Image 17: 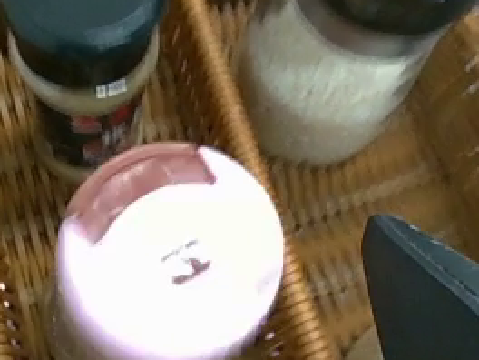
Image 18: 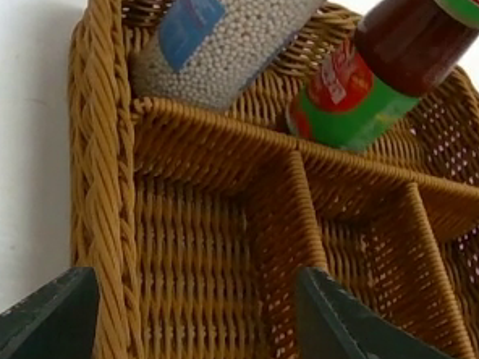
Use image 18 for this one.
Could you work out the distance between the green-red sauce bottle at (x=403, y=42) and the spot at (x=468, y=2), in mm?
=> about 34 millimeters
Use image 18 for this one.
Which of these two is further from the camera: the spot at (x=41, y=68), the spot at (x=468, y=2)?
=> the spot at (x=41, y=68)
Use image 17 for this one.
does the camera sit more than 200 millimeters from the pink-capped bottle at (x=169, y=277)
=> no
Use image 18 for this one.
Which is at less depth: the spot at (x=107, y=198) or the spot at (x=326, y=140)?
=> the spot at (x=107, y=198)
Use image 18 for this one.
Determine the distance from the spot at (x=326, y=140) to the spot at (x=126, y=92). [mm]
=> about 123 millimeters
